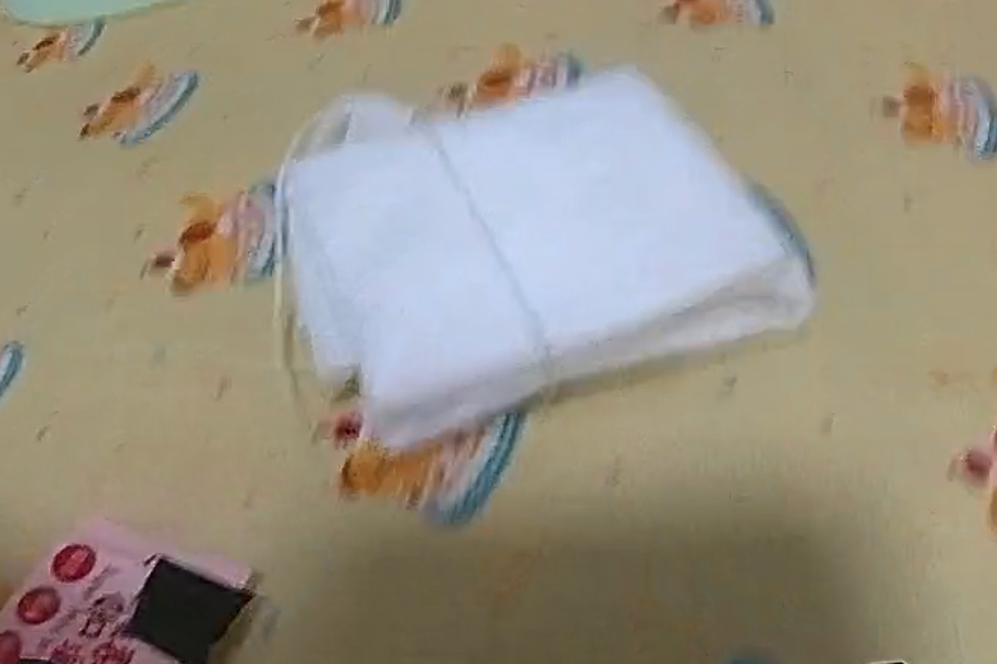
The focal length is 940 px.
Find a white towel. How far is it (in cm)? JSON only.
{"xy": [479, 263], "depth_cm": 16.7}
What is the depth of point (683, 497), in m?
0.16
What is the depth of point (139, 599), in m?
0.15
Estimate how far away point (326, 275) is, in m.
0.17
